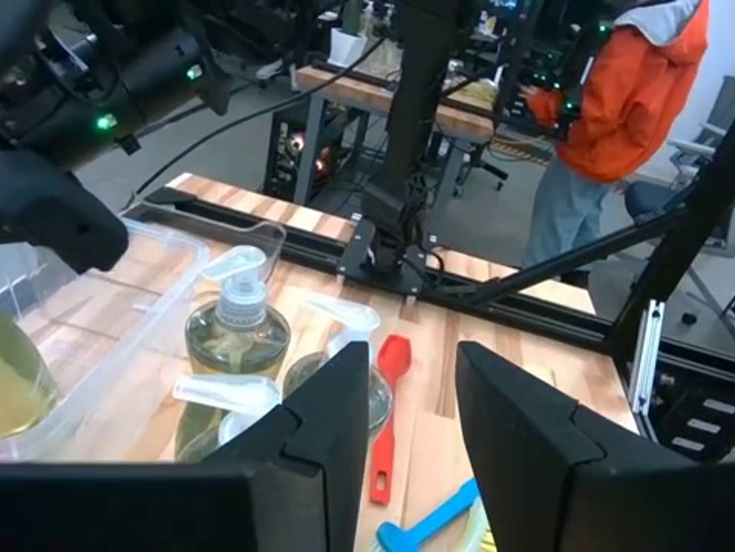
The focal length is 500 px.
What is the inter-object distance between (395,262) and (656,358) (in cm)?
37.8

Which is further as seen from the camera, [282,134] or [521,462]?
[282,134]

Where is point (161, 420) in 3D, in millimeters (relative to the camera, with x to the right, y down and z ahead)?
(-197, 139, 473)

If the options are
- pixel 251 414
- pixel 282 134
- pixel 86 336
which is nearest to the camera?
pixel 251 414

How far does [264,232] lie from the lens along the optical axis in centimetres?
76.6

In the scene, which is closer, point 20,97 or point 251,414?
point 251,414

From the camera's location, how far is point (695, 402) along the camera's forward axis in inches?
28.56

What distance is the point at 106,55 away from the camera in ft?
0.937

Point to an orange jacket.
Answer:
(625, 92)

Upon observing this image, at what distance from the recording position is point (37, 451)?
0.873ft

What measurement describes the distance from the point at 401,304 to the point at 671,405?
17.14 inches

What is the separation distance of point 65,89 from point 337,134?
2547 millimetres

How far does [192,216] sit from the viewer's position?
0.758 meters

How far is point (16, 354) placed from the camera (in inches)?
13.95

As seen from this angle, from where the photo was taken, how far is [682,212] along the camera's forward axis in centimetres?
60.5

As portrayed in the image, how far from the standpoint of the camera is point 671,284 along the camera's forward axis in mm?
651

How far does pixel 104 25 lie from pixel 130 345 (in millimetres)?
199

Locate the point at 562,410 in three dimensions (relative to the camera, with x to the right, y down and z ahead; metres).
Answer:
(0.029, 0.020, 0.072)
